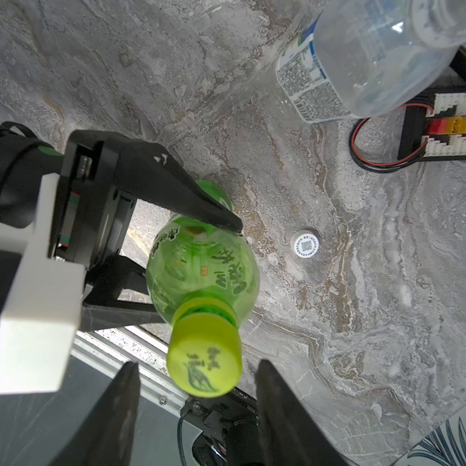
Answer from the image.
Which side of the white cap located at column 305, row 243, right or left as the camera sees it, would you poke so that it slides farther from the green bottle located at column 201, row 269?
Left

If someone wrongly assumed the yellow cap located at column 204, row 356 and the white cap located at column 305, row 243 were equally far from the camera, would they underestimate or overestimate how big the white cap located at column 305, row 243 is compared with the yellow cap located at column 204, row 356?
Underestimate

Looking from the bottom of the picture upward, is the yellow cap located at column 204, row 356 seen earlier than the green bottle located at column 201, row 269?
Yes

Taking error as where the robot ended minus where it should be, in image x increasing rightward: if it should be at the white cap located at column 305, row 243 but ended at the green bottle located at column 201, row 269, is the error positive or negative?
Negative

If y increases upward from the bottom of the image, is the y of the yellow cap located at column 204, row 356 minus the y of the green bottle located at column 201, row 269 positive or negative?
Negative

